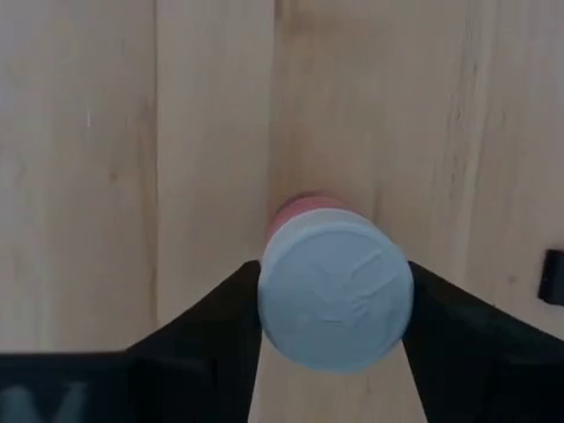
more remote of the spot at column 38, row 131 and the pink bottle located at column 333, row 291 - The spot at column 38, row 131
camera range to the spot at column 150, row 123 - 165 millimetres
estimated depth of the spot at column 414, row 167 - 175 millimetres
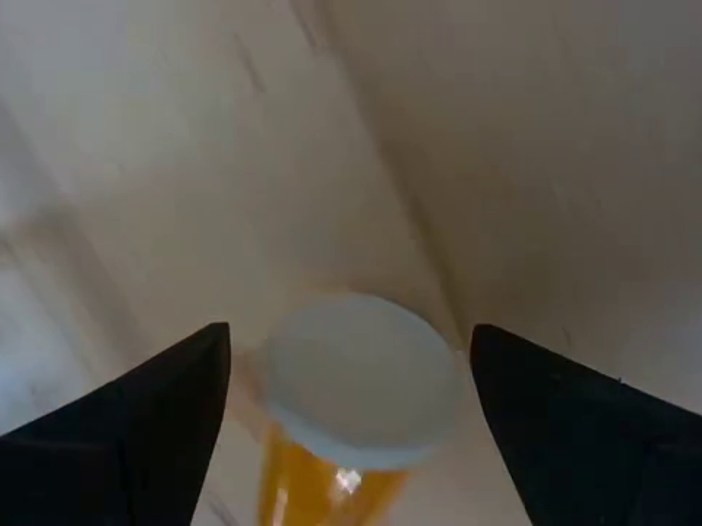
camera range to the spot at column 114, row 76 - 121 millimetres
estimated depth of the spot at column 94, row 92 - 126 millimetres
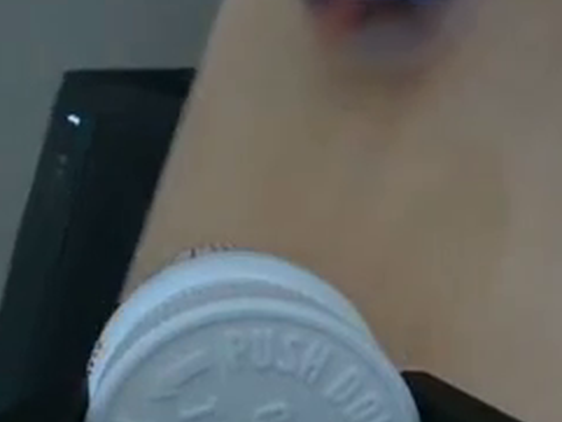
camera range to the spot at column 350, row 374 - 92 millimetres
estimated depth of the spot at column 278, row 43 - 193 millimetres
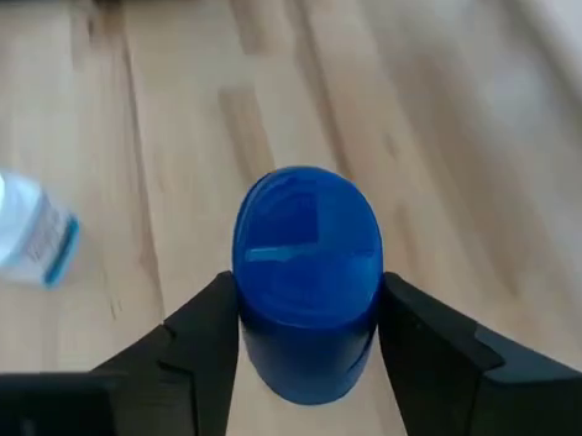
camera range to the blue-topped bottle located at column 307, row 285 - 89 millimetres
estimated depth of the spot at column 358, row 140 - 308 millimetres
